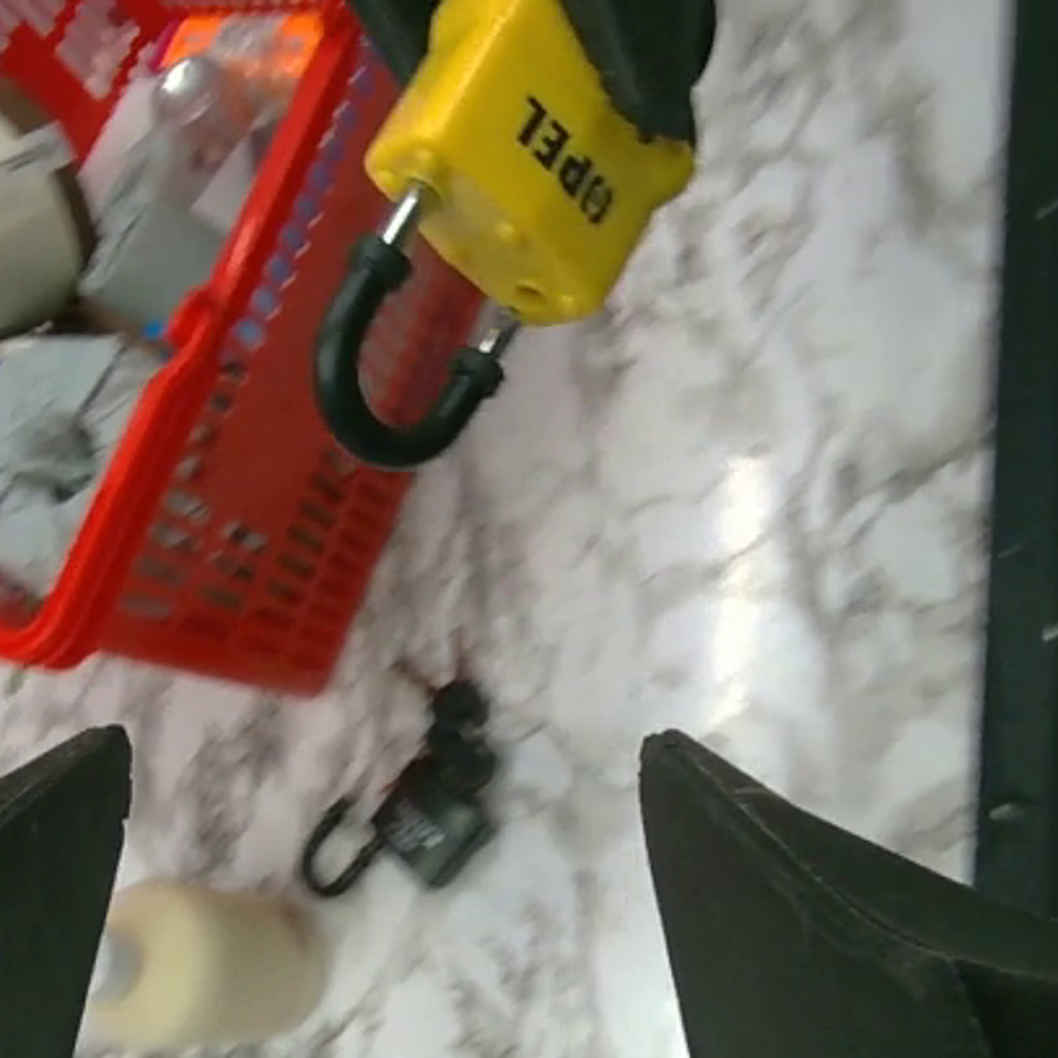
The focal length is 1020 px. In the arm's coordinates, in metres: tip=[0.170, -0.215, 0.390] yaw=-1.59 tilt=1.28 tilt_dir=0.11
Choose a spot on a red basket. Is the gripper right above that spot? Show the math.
Red basket: pixel (224, 553)
Where the gripper would land: (725, 941)
Offset right in the picture ≈ -0.184 m
Offset up in the picture ≈ 0.165 m
Picture right, in the arm's axes = (cos(yaw), sin(yaw)) = (cos(-1.59), sin(-1.59)) = (-0.019, -1.000)
Picture up, in the arm's axes = (-sin(yaw), cos(yaw)) = (1.000, -0.019)
Move = offset right × picture right + offset up × picture up = -0.184 × (-0.019, -1.000) + 0.165 × (1.000, -0.019) = (0.168, 0.181) m
Target = tip + move = (0.170, -0.215) + (0.168, 0.181) = (0.338, -0.034) m
Distance to move = √(0.168² + 0.181²) = 0.247 m
Lined up (within 0.02 m)? 0.247 ≥ 0.02, so no
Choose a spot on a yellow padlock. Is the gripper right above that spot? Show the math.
Yellow padlock: pixel (535, 182)
Where the gripper would land: (725, 941)
Offset right in the picture ≈ 0.032 m (measured parallel to the ground, though from here the point appears left of the landing spot)
Offset up in the picture ≈ 0.082 m
Picture right, in the arm's axes = (cos(yaw), sin(yaw)) = (cos(-1.59), sin(-1.59)) = (-0.019, -1.000)
Picture up, in the arm's axes = (-sin(yaw), cos(yaw)) = (1.000, -0.019)
Move = offset right × picture right + offset up × picture up = 0.032 × (-0.019, -1.000) + 0.082 × (1.000, -0.019) = (0.081, -0.034) m
Target = tip + move = (0.170, -0.215) + (0.081, -0.034) = (0.251, -0.249) m
Distance to move = √(0.081² + (-0.034)²) = 0.088 m
Lined up (within 0.02 m)? 0.088 ≥ 0.02, so no
